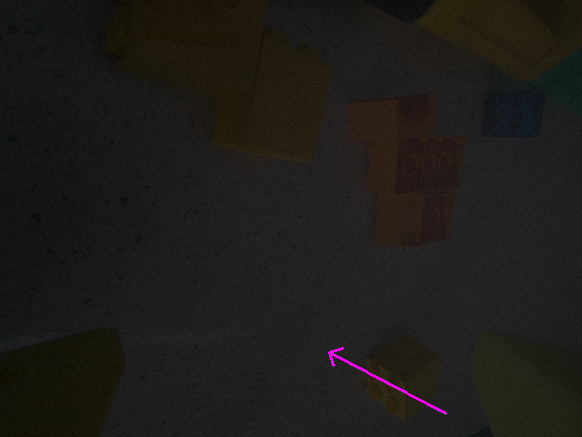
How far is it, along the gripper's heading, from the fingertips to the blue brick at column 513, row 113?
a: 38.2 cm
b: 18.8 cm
b
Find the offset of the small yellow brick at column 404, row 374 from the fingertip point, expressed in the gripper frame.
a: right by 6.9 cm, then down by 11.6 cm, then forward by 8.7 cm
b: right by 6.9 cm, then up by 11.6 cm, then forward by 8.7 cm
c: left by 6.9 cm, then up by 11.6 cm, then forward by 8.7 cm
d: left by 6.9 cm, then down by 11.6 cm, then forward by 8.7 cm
a
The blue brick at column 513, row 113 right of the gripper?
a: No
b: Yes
b
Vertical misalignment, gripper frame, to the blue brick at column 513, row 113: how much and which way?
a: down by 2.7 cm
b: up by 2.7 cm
b
